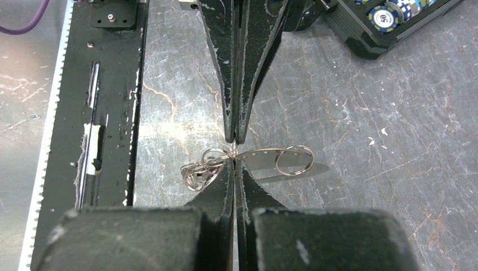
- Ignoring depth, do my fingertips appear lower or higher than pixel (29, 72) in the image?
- In the image, the fingertips appear lower than pixel (29, 72).
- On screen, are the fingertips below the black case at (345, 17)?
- Yes.
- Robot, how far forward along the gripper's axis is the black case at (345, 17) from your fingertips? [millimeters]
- I'd say 254 mm.
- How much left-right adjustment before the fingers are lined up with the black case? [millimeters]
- Best guess: 149 mm right.
